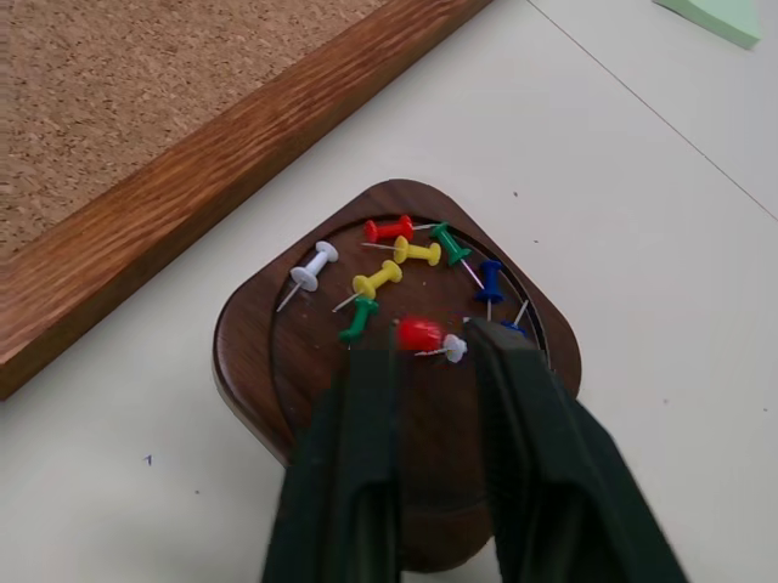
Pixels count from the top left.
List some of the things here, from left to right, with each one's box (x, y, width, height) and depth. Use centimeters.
1. cork board: [0, 0, 388, 256]; 12.7 cm
2. cork board: [0, 0, 491, 400]; 10.6 cm
3. white push pin: [276, 240, 62, 72]; 12.7 cm
4. yellow push pin: [333, 260, 69, 52]; 13.3 cm
5. green push pin: [338, 296, 41, 47]; 13.2 cm
6. yellow push pin: [362, 236, 79, 30]; 14.2 cm
7. red push pin: [363, 215, 52, 28]; 14.6 cm
8. red push pin: [398, 317, 46, 35]; 13.3 cm
9. white push pin: [416, 334, 51, 29]; 13.7 cm
10. green push pin: [430, 222, 54, 67]; 15.0 cm
11. blue push pin: [475, 260, 29, 61]; 14.7 cm

